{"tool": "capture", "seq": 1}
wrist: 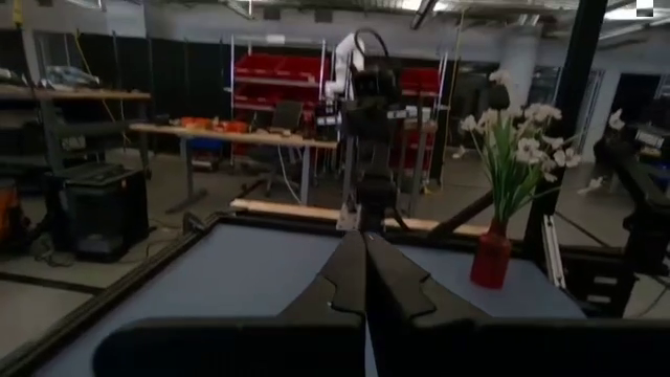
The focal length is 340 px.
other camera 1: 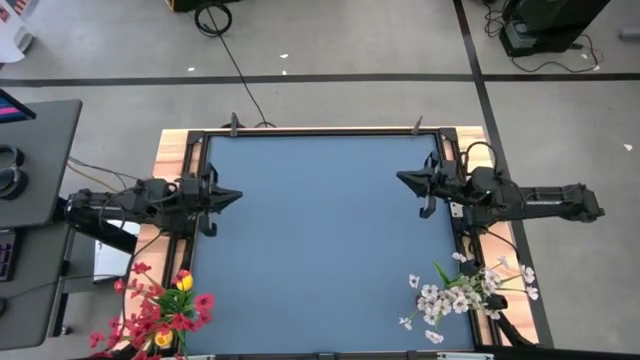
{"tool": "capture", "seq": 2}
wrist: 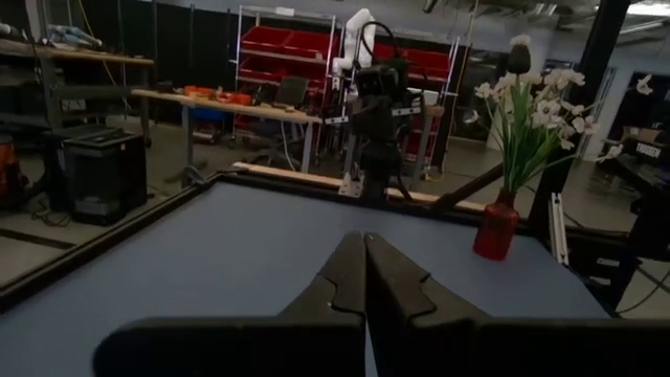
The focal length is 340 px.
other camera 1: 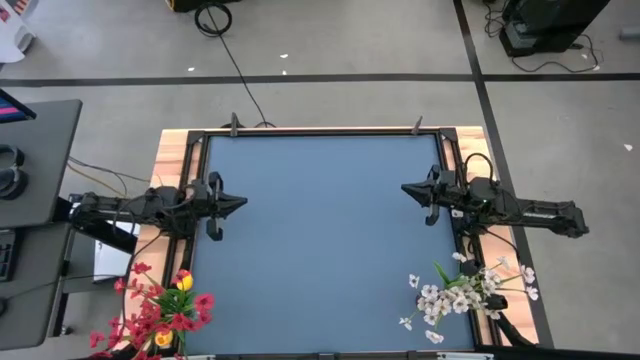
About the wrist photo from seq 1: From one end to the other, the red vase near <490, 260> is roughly 12.0 cm.
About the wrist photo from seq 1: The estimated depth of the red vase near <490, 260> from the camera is 61.5 cm.
